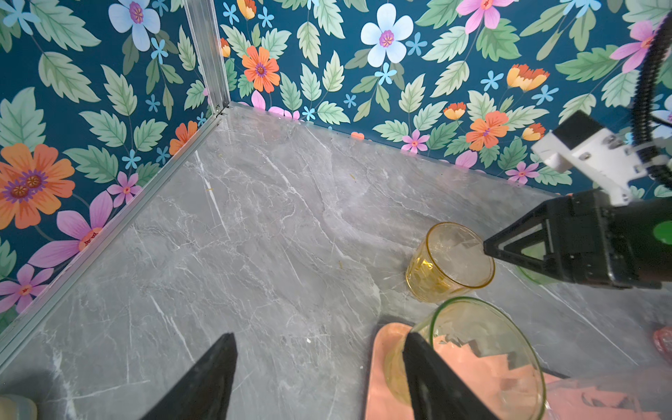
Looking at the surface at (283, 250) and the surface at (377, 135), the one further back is the surface at (377, 135).
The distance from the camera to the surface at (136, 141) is 41.9 cm.
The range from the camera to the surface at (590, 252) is 17.8 cm.
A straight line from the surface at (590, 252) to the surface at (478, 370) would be 12.6 cm long.
